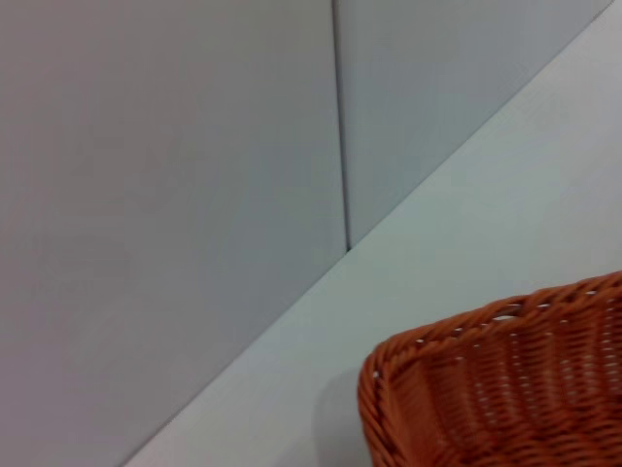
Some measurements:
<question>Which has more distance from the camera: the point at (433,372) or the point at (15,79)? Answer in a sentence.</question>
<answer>The point at (433,372) is further.</answer>
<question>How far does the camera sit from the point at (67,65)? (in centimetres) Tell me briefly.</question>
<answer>Depth: 21.6 centimetres.</answer>
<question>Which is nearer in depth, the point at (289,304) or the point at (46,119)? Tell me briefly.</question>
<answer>The point at (46,119), it seems.</answer>
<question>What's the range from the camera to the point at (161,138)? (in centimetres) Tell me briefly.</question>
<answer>26.6 centimetres, roughly.</answer>
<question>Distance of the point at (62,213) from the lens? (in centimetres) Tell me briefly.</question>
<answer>Approximately 24.3 centimetres.</answer>
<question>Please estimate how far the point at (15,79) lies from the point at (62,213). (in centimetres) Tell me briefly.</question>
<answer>Around 5.9 centimetres, point to point.</answer>
